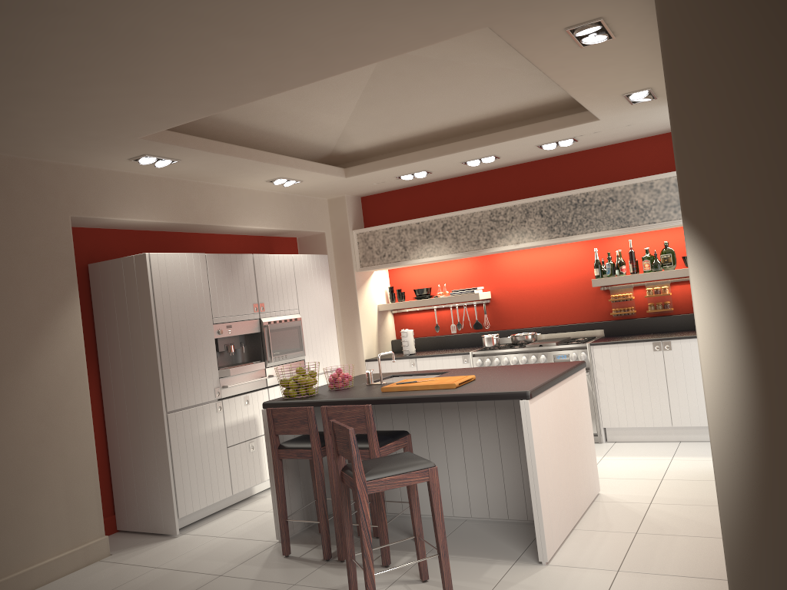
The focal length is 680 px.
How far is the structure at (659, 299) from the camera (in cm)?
721.8
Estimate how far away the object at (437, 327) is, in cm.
847.9
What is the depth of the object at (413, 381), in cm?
483.4
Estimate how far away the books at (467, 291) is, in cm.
814.5
